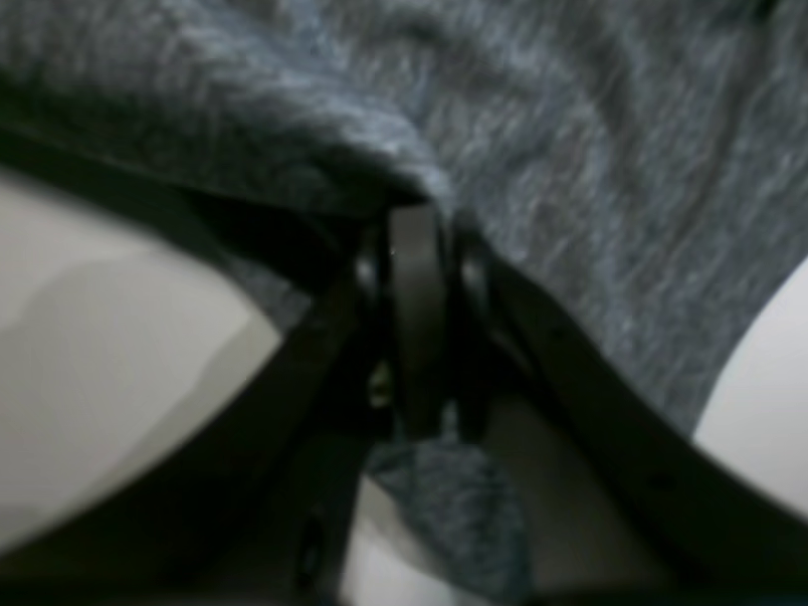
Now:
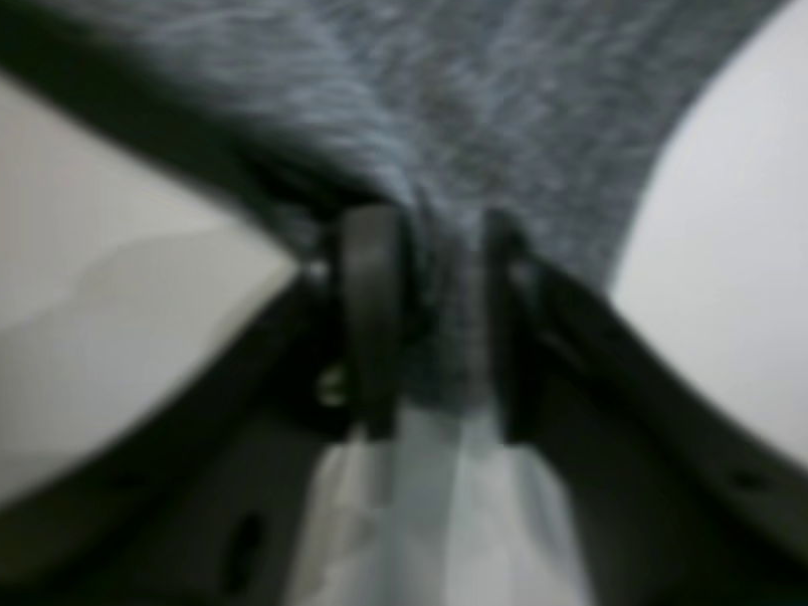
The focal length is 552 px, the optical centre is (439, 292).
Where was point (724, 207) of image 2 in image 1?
hidden
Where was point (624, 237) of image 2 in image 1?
hidden
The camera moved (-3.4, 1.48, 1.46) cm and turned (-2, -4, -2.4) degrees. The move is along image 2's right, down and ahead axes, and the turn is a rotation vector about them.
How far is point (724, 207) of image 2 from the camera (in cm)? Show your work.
In image 1: hidden, so can't triangulate
Depth by eye ≈ 12.4 cm
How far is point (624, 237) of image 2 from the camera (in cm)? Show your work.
In image 1: hidden, so can't triangulate
Depth by eye ≈ 11.9 cm
